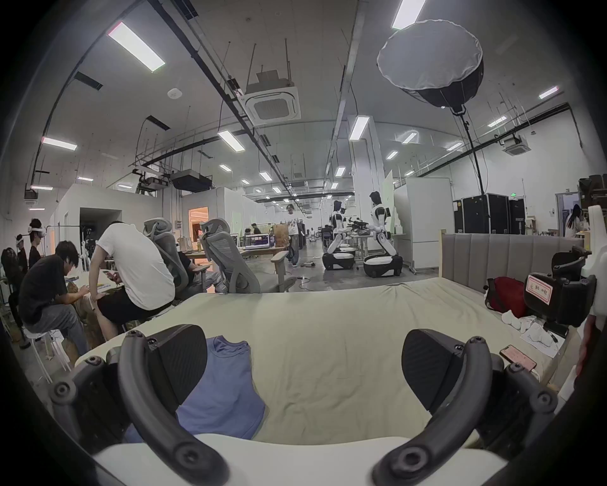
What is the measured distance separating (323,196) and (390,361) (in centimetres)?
784.3

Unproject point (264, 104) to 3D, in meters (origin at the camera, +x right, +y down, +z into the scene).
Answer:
(-0.700, -2.490, 2.546)

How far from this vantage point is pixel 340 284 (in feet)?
9.586

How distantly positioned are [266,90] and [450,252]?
328.5 centimetres

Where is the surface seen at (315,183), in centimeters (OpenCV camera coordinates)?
(53.1, -287.6, 832.6)

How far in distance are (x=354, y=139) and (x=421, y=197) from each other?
2.672m

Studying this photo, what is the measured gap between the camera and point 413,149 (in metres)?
6.181

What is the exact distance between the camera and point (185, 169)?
6.079m

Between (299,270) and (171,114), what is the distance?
6.392 metres

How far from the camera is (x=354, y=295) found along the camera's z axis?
3.599ft

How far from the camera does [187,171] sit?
5.287 meters

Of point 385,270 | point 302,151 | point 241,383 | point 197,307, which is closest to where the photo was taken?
point 241,383

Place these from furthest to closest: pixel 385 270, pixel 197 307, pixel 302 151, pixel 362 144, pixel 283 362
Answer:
pixel 302 151 → pixel 362 144 → pixel 385 270 → pixel 197 307 → pixel 283 362

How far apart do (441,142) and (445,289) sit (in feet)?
27.484

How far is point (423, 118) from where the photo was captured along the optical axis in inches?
185.21

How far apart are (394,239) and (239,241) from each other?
318.2 cm

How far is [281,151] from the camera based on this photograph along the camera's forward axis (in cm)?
732.2

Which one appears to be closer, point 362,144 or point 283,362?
point 283,362

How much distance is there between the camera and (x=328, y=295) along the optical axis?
44.95 inches

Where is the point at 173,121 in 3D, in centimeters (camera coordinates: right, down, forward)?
(-443.8, -414.7, 411.1)

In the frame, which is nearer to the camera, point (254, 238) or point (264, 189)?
point (254, 238)

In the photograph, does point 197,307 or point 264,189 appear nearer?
point 197,307

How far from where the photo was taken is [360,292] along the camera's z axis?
1138 mm
